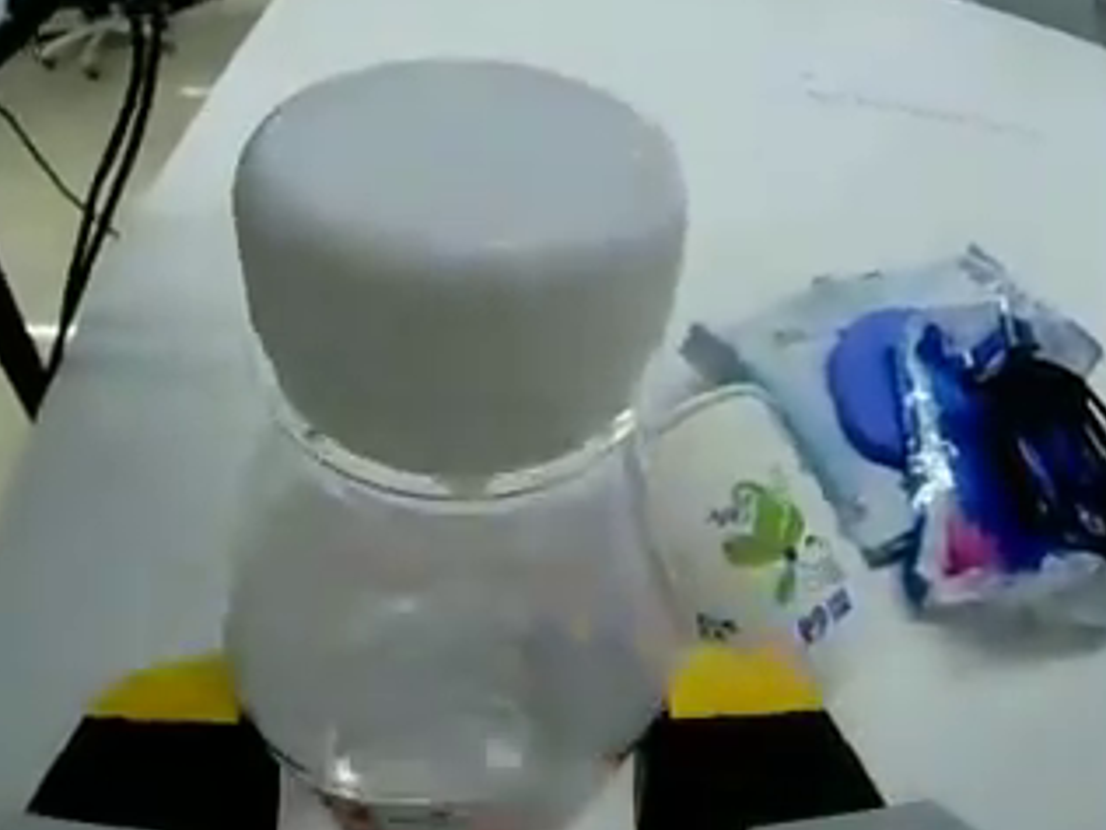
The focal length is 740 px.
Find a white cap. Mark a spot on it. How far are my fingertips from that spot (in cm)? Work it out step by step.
Where the fingertips would meet: at (441, 619), depth ≈ 12.4 cm
White cap: at (456, 229), depth ≈ 4.7 cm
Ahead = object depth - fingertip depth = 4.7 - 12.4 = -7.7 cm
Right of the fingertips ≈ 0.3 cm
Down from the fingertips ≈ -5.7 cm
Total distance = √(ahead² + right² + down²) = √((-7.7)² + 0.3² + (-5.7)²) = 9.6 cm
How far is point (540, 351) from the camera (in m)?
0.05
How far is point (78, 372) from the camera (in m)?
0.28
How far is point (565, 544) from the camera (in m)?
0.06
